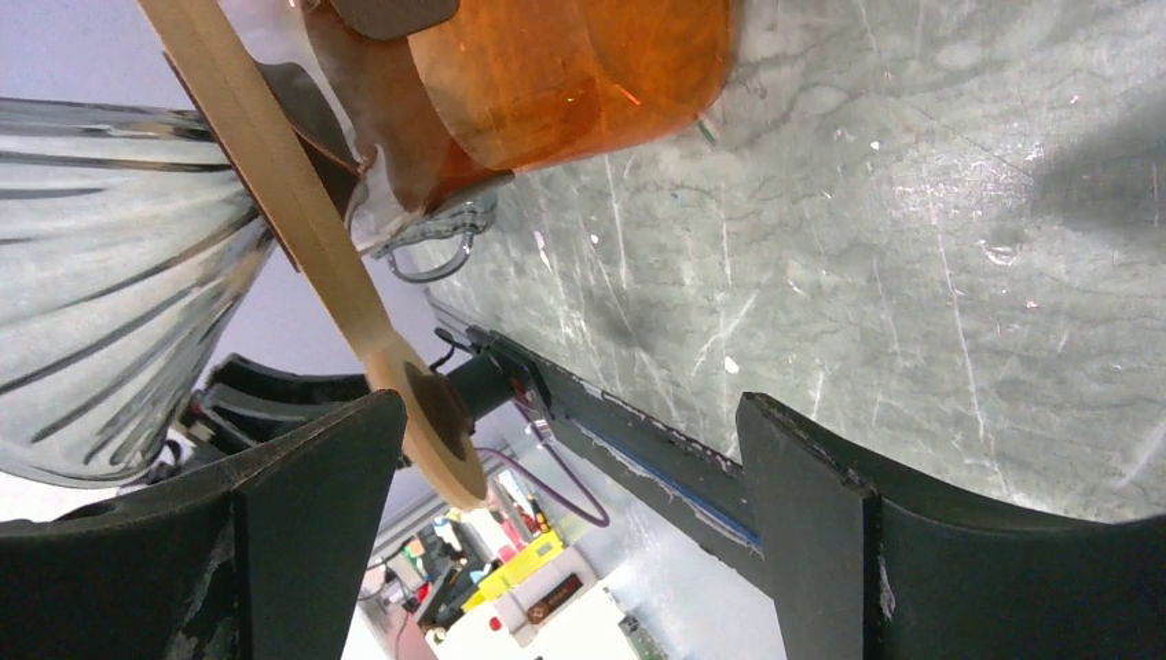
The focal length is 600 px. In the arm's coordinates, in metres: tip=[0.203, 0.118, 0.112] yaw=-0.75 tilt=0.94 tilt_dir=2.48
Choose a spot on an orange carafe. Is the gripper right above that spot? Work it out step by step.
Orange carafe: pixel (541, 83)
Where the gripper would land: (846, 225)
Gap right in the image ≈ -0.065 m
Gap up in the image ≈ 0.041 m
Image right, in the arm's axes = (cos(yaw), sin(yaw)) = (cos(-0.75), sin(-0.75)) = (0.732, -0.682)
Image up, in the arm's axes = (-sin(yaw), cos(yaw)) = (0.682, 0.732)
Move = gap right × image right + gap up × image up = -0.065 × (0.732, -0.682) + 0.041 × (0.682, 0.732) = (-0.020, 0.074) m
Target = tip + move = (0.203, 0.118) + (-0.020, 0.074) = (0.183, 0.192) m
Distance to move = √((-0.020)² + 0.074²) = 0.077 m
Lined up (within 0.02 m)? 0.077 ≥ 0.02, so no
